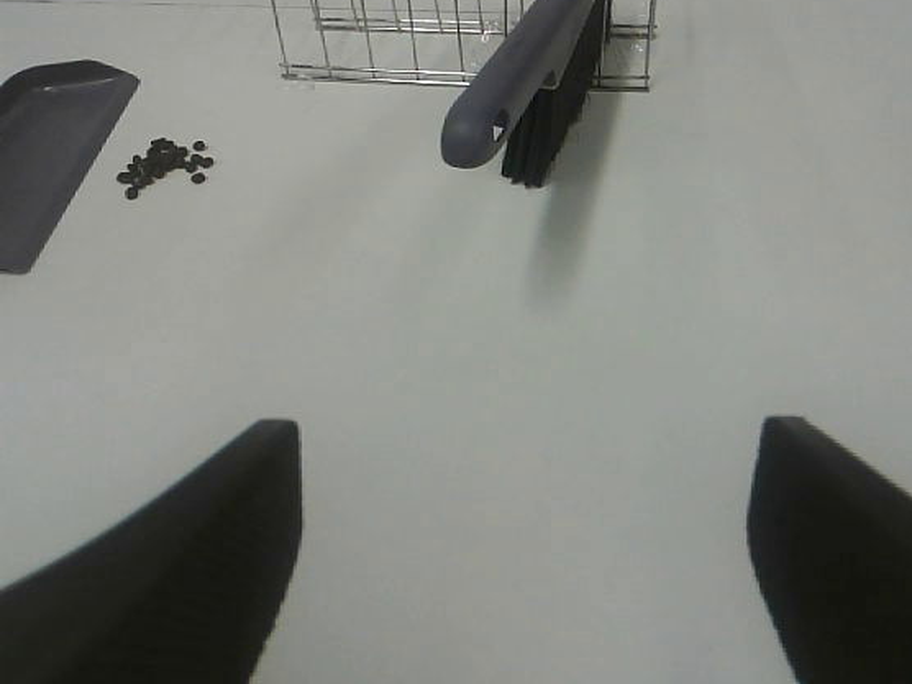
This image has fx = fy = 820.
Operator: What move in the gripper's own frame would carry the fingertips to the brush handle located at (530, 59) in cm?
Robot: Right by 1.1 centimeters, up by 1.4 centimeters and forward by 36.7 centimeters.
